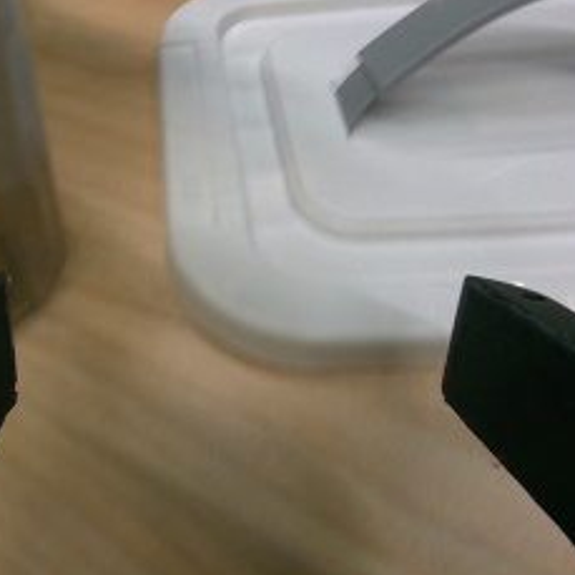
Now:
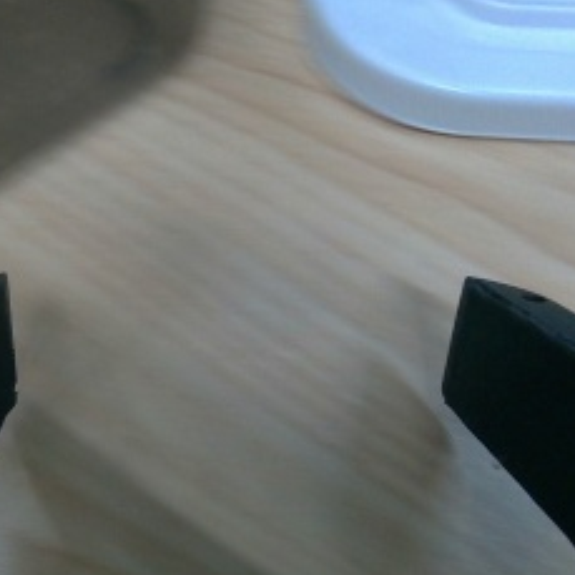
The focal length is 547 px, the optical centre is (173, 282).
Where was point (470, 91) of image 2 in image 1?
[310, 332]
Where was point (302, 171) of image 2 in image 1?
[156, 424]
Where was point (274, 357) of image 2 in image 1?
out of view
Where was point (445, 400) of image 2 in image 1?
on the gripper
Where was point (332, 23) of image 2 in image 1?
[181, 261]
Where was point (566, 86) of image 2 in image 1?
[402, 318]
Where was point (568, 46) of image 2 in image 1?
[406, 266]
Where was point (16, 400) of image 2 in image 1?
on the gripper
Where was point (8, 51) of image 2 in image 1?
out of view
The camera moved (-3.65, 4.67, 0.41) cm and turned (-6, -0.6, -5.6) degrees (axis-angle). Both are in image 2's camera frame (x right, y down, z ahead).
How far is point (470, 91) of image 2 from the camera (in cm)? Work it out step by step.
Same point in image 1: (310, 332)
Lens distortion: small
With the camera's turn undone = (310, 332) rotated by (6, 0.6, 5.6) degrees = (313, 288)
Parallax in y = 288 − 91 = 197 px
Pixels from centre = 288 − 282 = 6 px
Depth = (focal length × move down − pixels from centre × move ahead) ÷ parallax = (547 × 4.67 − 6 × 0.41) ÷ 197 = (2554.49 − 2.46) ÷ 197 = 2552.03 ÷ 197 = 13.0 cm
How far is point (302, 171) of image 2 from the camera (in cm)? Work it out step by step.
Same point in image 1: (156, 424)
Lens distortion: small
With the camera's turn undone = (156, 424) rotated by (6, 0.6, 5.6) degrees = (151, 362)
Parallax in y = 362 − 171 = 191 px
Pixels from centre = 362 − 282 = 80 px
Depth = (focal length × move down − pixels from centre × move ahead) ÷ parallax = (547 × 4.67 − 80 × 0.41) ÷ 191 = (2554.49 − 32.8) ÷ 191 = 2521.69 ÷ 191 = 13.2 cm
